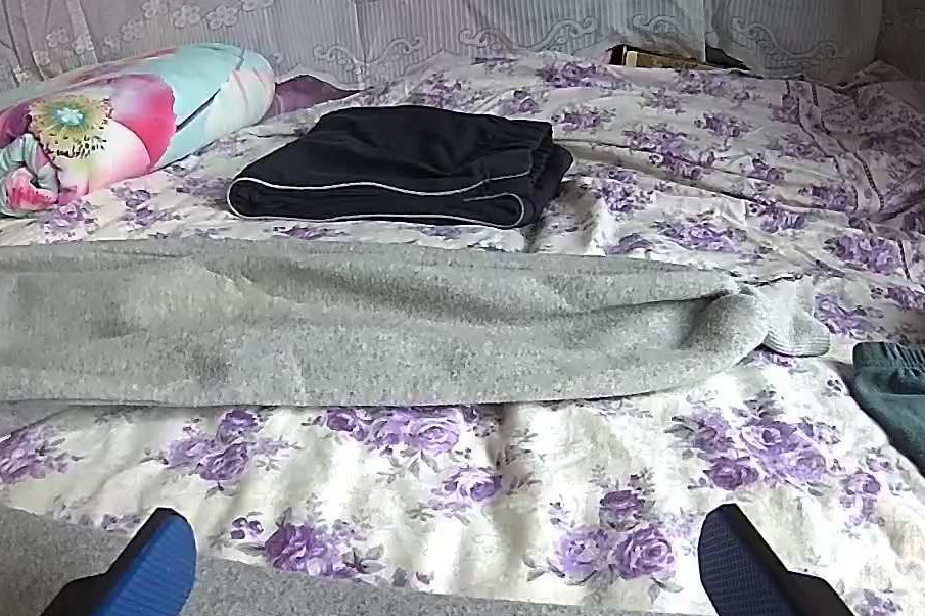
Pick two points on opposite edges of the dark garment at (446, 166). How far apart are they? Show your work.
Real size ≈ 28.9 cm
Endpoints: (262, 158), (564, 172)
Apparent size = √((564 - 262)² + (172 - 158)²) = 302 px
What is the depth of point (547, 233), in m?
0.468
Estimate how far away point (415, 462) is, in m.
0.242
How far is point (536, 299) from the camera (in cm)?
32.3
